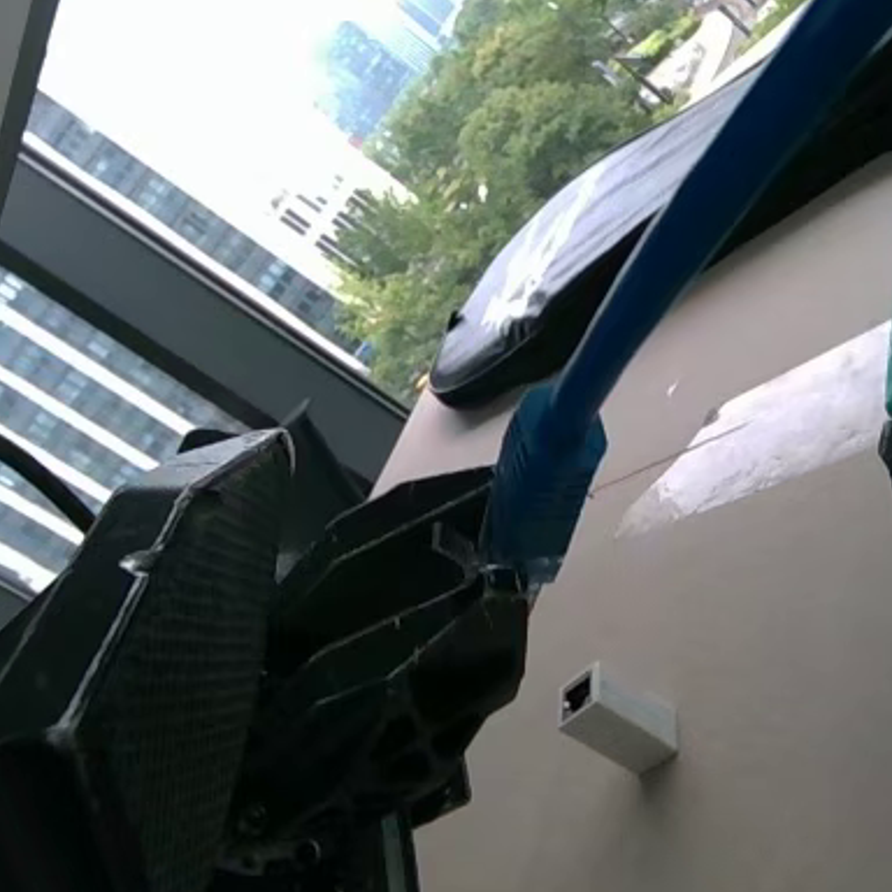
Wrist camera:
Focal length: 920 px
how long is the thing, the white coupler at pixel x=616, y=718 About 4.3 centimetres.
Give your best guess for how wide the white coupler at pixel x=616, y=718 is. About 2.5 centimetres.
